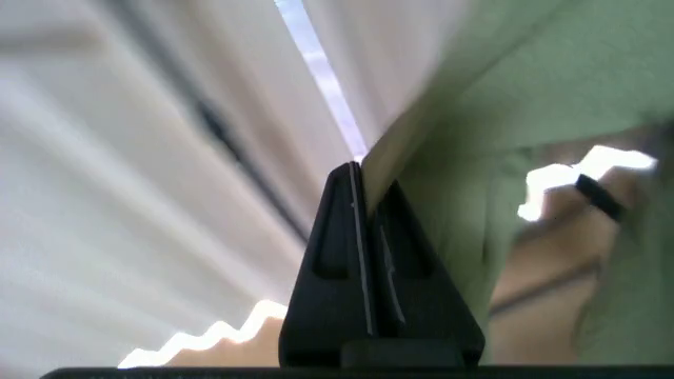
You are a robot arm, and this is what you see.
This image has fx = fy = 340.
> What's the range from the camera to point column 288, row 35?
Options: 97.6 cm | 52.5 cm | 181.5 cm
52.5 cm
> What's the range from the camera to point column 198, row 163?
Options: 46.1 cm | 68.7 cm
68.7 cm
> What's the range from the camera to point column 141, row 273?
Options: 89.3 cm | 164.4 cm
89.3 cm
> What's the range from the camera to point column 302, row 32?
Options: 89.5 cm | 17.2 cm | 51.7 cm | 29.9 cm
51.7 cm
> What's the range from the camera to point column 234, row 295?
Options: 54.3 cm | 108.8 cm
108.8 cm
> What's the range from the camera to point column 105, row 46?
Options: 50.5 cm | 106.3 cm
50.5 cm
